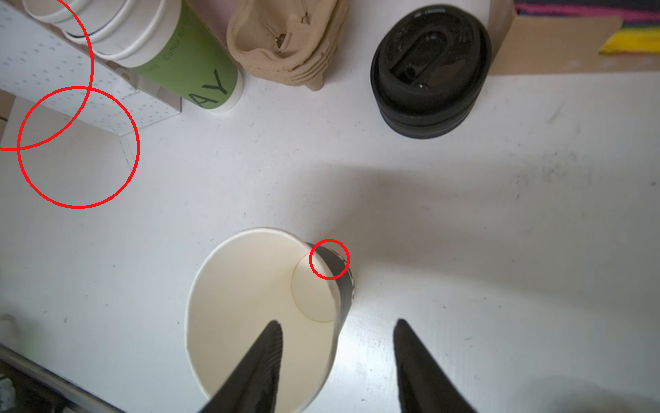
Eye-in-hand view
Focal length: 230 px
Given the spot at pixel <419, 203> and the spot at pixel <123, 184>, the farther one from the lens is the spot at pixel <123, 184>.
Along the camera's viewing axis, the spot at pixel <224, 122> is 11.1 inches out.
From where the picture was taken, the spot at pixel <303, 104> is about 10.1 inches away.
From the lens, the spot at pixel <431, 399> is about 2.5 inches away.
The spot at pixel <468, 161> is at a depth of 8.0 inches.
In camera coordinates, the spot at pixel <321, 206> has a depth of 9.2 inches.
